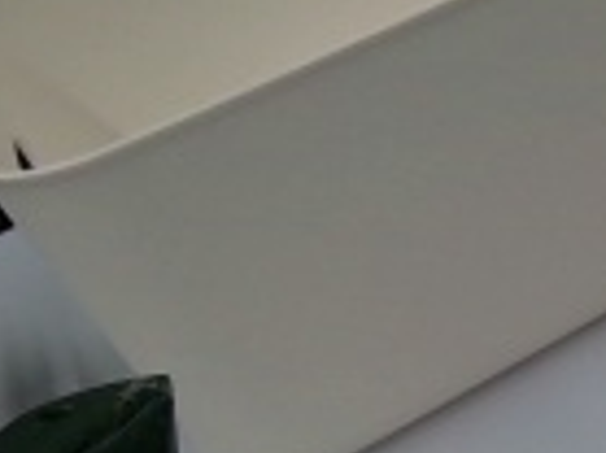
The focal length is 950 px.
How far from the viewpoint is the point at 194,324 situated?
0.280m

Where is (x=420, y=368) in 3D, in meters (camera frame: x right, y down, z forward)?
(0.038, 0.047, 0.313)

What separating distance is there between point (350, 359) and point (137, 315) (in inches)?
2.59

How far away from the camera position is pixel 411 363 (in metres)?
0.311

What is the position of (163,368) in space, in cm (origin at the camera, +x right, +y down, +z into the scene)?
(-3.9, 4.2, 29.3)

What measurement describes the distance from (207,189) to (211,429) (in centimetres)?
8.9

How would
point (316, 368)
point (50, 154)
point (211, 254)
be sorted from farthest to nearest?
point (50, 154)
point (316, 368)
point (211, 254)

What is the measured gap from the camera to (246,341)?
0.288m

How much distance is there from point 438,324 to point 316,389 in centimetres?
4.4

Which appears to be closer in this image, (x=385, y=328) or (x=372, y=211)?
(x=372, y=211)

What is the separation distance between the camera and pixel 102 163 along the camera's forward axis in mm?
249

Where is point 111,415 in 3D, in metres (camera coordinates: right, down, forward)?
(-0.016, 0.016, 0.084)

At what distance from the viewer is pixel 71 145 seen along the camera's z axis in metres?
0.406

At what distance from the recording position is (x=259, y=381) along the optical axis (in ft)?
0.972

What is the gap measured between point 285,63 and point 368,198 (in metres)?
0.176

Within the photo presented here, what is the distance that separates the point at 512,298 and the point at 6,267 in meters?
0.301

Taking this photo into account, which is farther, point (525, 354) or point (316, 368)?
point (525, 354)

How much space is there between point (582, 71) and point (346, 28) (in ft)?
0.589

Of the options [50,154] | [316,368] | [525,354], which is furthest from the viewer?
[50,154]

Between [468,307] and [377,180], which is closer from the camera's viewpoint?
[377,180]

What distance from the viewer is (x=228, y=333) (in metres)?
0.284

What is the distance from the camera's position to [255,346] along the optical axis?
11.38 inches

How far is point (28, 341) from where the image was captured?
465 mm
